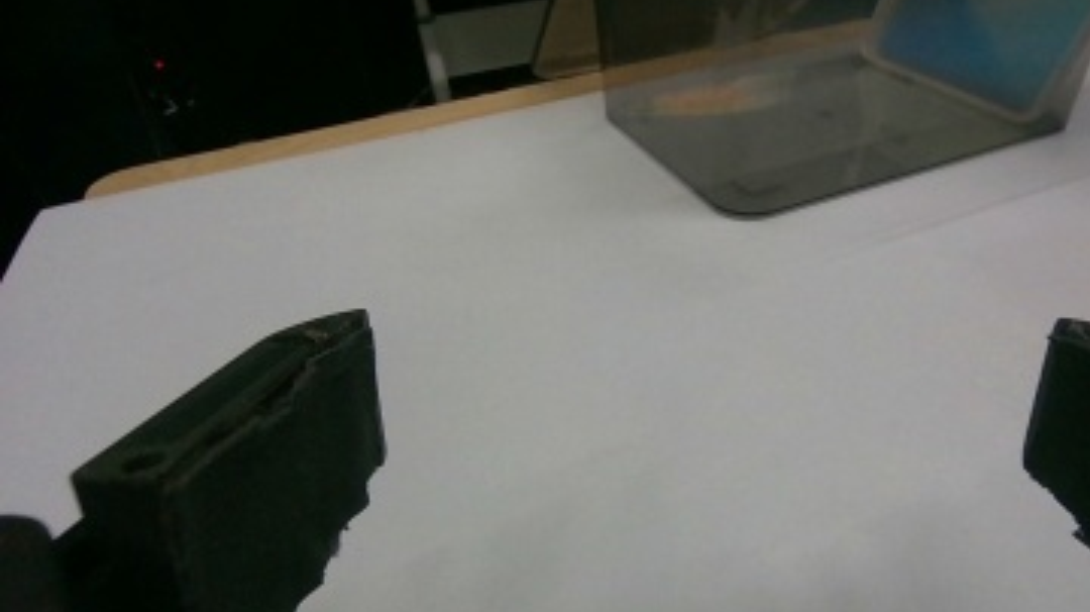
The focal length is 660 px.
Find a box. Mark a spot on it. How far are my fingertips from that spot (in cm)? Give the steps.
Where the fingertips would meet: at (701, 353), depth ~ 11.2 cm
Box: at (803, 86), depth ~ 26.8 cm
Ahead = object depth - fingertip depth = 26.8 - 11.2 = 15.6 cm
Right of the fingertips ~ 5.7 cm
Down from the fingertips ~ -10.0 cm
Distance = sqrt(ahead**2 + right**2 + down**2) = sqrt(15.6**2 + 5.7**2 + (-10.0)**2) = 19.4 cm
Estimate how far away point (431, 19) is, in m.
1.530
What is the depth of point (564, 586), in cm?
16.4
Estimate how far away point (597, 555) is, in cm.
17.0
